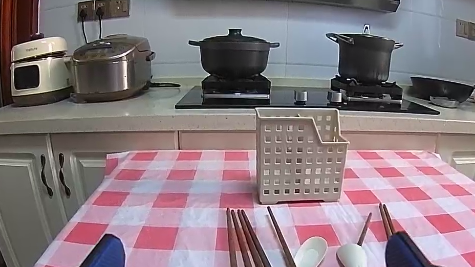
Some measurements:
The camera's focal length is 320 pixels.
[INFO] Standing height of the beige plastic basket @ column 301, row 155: 14.9 centimeters
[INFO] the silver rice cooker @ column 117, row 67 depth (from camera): 91.8 centimeters
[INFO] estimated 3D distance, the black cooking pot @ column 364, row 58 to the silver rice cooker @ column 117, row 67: 80.6 centimeters
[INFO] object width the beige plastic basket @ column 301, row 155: 14.5 centimeters
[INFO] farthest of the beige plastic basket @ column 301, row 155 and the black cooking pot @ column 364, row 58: the black cooking pot
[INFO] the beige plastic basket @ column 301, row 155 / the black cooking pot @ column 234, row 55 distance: 54.5 centimeters
